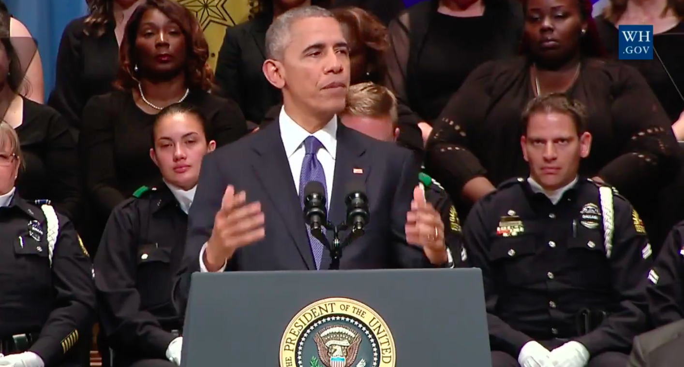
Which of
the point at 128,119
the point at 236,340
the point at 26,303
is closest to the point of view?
the point at 236,340

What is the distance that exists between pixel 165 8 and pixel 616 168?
7.08 ft

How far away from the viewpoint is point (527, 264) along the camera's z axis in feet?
30.3

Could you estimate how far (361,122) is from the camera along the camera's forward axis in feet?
30.8

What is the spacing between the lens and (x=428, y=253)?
6.30 metres

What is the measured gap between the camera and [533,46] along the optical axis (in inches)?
406

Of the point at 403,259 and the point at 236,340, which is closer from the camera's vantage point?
the point at 236,340

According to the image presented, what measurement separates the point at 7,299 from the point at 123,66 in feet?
7.10

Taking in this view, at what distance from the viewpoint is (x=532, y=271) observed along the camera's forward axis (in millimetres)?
9227

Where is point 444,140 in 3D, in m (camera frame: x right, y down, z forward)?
(0.44, -0.19, 10.26)

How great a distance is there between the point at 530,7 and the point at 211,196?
3568 mm

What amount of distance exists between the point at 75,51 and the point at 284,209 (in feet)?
15.1

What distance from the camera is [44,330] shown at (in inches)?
340

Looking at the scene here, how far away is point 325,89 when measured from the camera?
23.6 feet

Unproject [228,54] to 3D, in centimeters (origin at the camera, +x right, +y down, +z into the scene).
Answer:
(-54, -61, 1129)

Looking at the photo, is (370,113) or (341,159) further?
(370,113)

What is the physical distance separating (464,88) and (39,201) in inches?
83.2

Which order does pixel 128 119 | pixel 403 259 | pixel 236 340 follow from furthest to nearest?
pixel 128 119 → pixel 403 259 → pixel 236 340

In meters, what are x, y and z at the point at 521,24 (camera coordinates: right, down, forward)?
(0.84, -0.75, 11.13)

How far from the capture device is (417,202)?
6.13 m

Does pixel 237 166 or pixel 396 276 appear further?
pixel 237 166

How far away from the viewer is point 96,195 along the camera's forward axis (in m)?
10.2

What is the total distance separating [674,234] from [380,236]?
2247mm
